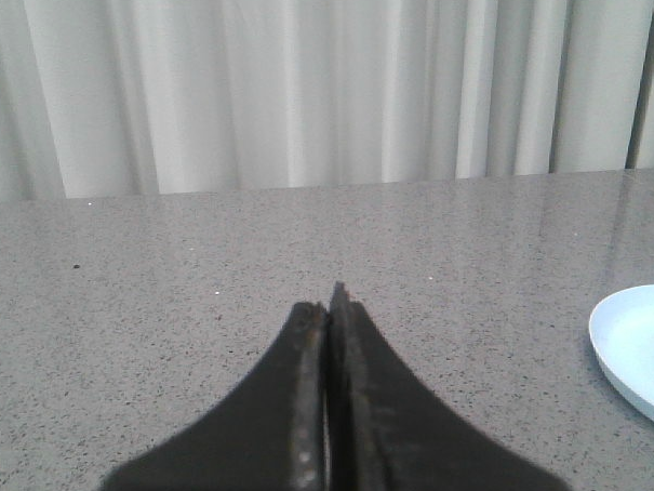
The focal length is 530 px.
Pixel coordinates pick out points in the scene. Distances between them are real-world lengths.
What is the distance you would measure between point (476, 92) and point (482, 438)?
27.64 inches

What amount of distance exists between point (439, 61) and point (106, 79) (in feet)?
1.46

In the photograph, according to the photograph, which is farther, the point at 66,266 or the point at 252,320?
the point at 66,266

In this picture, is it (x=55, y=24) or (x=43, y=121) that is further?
(x=43, y=121)

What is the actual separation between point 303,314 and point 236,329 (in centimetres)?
34.0

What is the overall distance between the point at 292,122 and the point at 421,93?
18.2 centimetres

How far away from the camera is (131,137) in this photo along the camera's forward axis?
0.74m

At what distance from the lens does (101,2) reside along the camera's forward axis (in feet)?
2.17

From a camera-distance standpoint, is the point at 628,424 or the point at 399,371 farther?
the point at 628,424

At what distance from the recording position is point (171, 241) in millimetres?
601

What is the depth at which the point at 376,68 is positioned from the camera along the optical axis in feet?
2.30

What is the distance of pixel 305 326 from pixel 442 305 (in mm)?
368

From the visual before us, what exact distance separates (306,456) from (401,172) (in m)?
0.71

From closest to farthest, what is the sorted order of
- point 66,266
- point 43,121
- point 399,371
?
point 399,371, point 66,266, point 43,121

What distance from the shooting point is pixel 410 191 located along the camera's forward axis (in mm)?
719

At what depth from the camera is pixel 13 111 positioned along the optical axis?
0.72 metres

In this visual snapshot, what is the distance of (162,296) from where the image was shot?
493mm

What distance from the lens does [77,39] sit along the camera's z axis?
0.67 metres

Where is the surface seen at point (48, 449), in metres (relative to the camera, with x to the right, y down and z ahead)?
(-0.171, 0.124, 0.335)

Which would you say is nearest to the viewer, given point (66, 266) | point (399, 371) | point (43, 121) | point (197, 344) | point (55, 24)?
point (399, 371)

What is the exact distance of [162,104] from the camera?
0.70 m

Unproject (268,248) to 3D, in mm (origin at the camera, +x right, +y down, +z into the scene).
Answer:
(-63, 3, 576)

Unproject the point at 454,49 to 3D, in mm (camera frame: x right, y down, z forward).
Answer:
(171, -263, 702)
